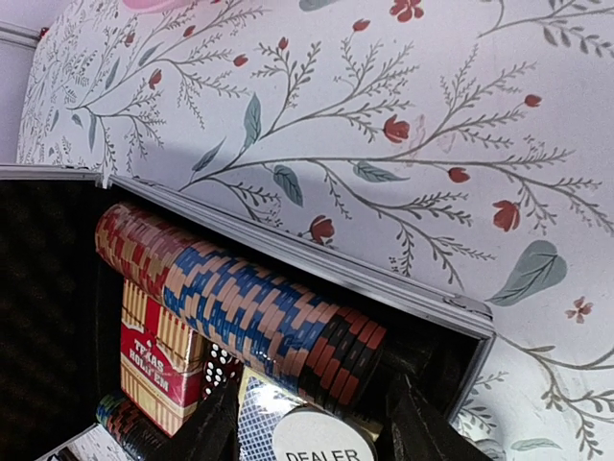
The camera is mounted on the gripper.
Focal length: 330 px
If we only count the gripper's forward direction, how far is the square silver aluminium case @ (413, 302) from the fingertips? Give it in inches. Around 0.6 inches
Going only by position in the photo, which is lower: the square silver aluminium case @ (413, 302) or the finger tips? The finger tips
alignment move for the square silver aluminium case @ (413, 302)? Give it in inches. 1.2 inches to the right; 1.0 inches up
